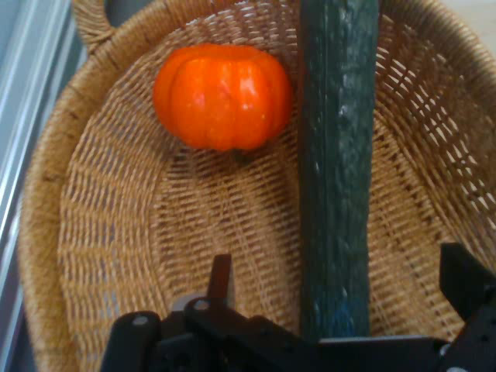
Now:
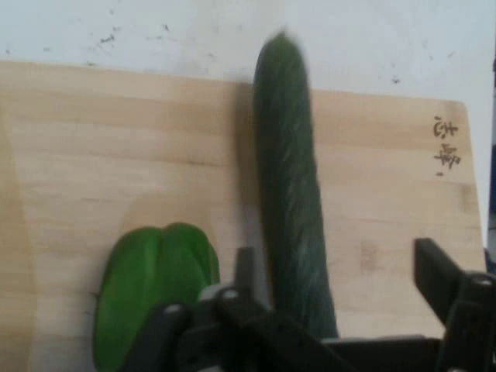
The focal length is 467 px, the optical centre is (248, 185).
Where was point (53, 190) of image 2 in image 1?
out of view
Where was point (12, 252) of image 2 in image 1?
out of view
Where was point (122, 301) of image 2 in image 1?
out of view
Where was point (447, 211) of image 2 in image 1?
out of view
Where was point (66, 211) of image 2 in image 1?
out of view
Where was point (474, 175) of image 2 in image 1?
out of view
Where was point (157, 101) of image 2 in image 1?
out of view
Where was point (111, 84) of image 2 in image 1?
out of view
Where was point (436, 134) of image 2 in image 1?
out of view
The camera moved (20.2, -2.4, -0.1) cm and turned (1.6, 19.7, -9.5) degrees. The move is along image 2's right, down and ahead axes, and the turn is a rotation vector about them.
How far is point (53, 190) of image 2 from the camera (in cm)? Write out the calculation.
Match in image 1: out of view, so can't triangulate
Depth ≈ 31.3 cm
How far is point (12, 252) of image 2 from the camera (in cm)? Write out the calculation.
Match in image 1: out of view, so can't triangulate
Depth ≈ 29.8 cm
